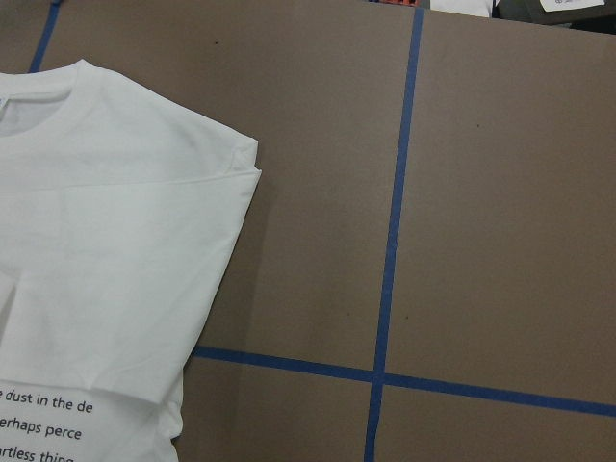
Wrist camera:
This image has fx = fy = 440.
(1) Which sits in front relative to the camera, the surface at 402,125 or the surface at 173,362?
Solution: the surface at 173,362
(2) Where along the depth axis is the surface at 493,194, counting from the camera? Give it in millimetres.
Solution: 449 millimetres
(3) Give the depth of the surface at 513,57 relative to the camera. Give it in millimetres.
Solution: 489 millimetres
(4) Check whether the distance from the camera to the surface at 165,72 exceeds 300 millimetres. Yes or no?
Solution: yes
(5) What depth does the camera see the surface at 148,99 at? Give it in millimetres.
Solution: 467 millimetres
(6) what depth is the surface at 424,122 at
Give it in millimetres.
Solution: 467 millimetres
